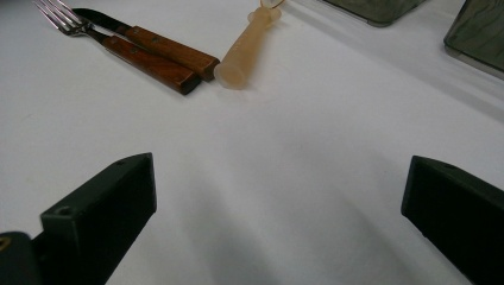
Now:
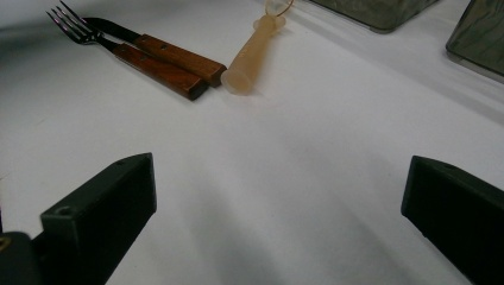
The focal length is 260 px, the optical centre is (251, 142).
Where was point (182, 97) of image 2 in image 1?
[174, 92]
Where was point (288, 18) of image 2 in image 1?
[283, 10]
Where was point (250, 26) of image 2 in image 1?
[244, 19]
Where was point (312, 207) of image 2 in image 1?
[306, 204]
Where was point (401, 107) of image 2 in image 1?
[398, 102]
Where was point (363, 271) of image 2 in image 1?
[358, 270]
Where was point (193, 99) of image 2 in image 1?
[185, 93]
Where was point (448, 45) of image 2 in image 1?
[446, 39]
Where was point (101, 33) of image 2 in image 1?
[91, 25]
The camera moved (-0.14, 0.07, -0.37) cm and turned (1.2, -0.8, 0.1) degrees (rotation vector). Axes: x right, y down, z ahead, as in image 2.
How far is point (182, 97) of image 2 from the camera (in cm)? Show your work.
Same point in image 1: (174, 92)
Lens distortion: small
Corrected for the turn = (174, 92) rotated by (-1.2, 0.8, -0.1) degrees = (178, 98)
Parallax in x = 178 - 182 = -4 px, too small to triangulate
Depth by eye ~ 17.8 cm
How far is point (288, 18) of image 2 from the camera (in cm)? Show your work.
Same point in image 1: (283, 10)
Lens distortion: small
Corrected for the turn = (283, 10) rotated by (-1.2, 0.8, -0.1) degrees = (286, 16)
Parallax in x = 286 - 288 = -2 px, too small to triangulate
Depth by eye ~ 21.8 cm
